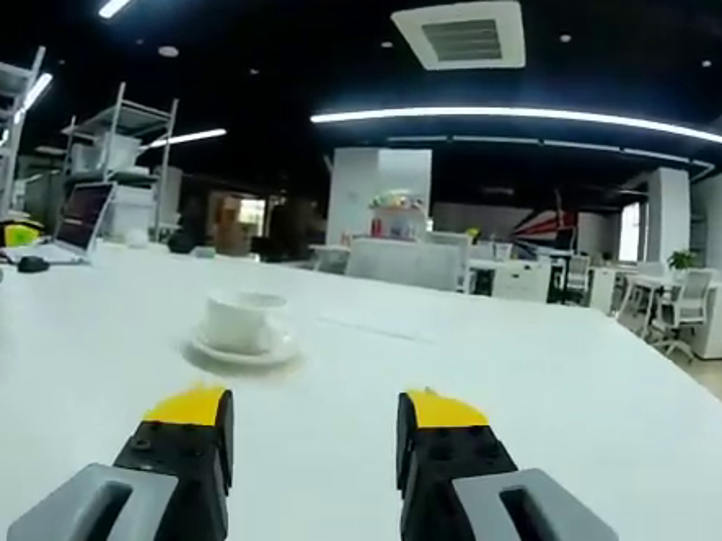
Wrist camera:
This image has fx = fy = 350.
Question: From the middle of the image, which direction, left or right, should a sideways sweep go so that it meets the cup on its way to the border?
Answer: left

Question: If I pad the canvas so the cup ends up centred, which side needs the extra padding, right or left?
Answer: left

